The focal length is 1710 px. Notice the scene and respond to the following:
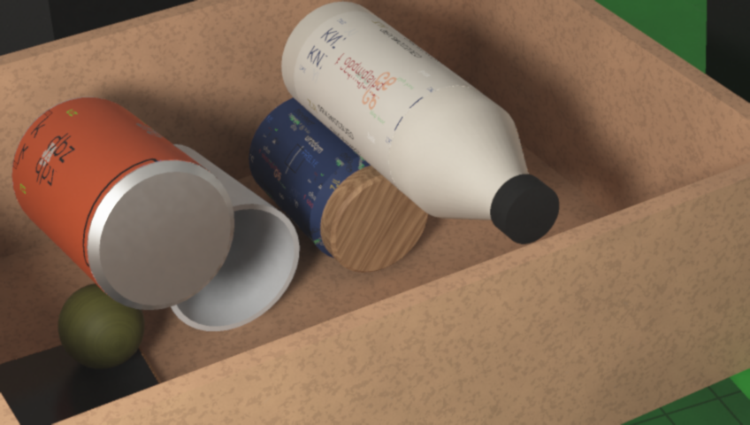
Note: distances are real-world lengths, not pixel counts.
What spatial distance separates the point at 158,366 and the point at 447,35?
293 millimetres

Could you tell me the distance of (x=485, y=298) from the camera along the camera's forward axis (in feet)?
2.408

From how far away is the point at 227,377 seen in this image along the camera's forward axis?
68.0 cm

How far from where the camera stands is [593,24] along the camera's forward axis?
36.26 inches

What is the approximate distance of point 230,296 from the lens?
90.6cm

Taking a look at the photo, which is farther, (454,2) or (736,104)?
(454,2)

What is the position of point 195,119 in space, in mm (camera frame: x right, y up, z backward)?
(-102, 53, -973)

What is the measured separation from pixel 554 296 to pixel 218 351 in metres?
0.204

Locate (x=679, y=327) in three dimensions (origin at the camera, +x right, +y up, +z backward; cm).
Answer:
(14.5, -5.5, -81.3)

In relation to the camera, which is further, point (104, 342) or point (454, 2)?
point (454, 2)

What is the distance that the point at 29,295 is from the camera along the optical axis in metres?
0.922

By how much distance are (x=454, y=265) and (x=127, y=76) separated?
0.677 ft

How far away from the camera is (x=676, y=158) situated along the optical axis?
2.923 ft

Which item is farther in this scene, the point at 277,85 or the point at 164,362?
the point at 277,85

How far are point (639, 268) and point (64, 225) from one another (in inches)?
10.50

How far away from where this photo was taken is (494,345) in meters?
0.752

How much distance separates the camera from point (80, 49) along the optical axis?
0.912 metres
